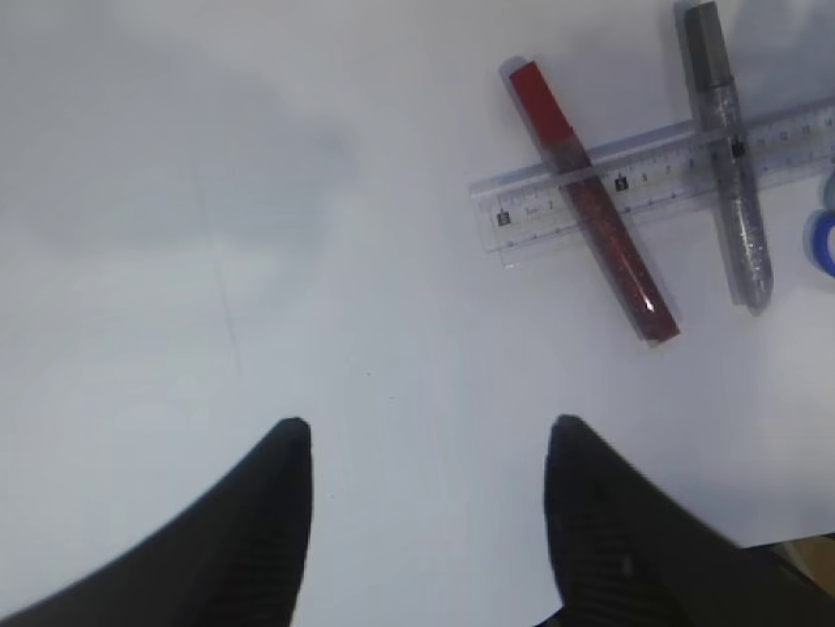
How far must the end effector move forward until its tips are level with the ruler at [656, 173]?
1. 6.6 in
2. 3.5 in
1. 6.6 in
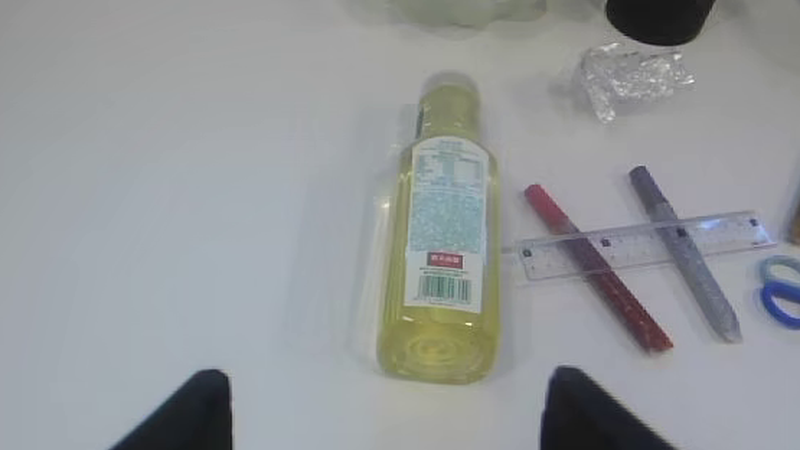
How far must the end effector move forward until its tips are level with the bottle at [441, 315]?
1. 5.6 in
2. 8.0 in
2. 8.0 in
